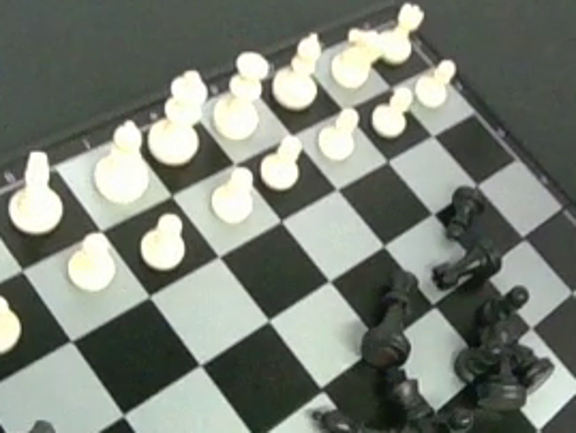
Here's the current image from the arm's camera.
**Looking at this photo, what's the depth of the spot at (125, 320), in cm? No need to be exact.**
30 cm

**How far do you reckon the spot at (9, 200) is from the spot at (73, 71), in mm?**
81 mm

